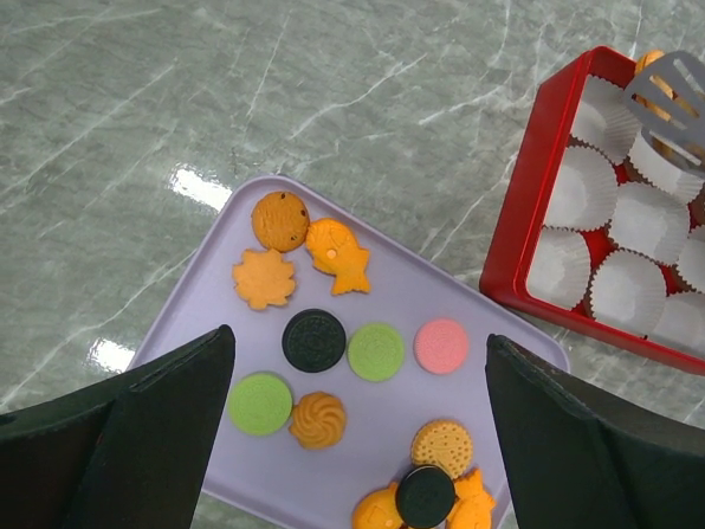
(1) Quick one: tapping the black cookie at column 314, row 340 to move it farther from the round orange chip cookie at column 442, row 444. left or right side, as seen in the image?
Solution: right
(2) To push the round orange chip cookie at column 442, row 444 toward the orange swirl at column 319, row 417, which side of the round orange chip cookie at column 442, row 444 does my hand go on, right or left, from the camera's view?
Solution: right
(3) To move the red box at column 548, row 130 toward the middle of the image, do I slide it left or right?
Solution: left
